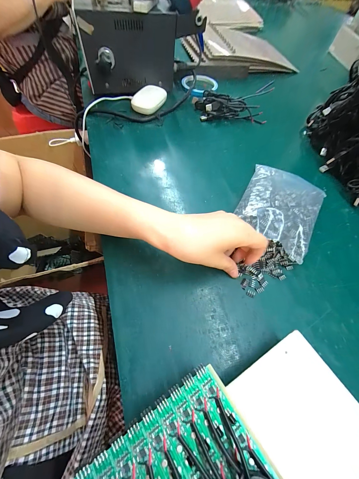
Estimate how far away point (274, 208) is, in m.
0.297
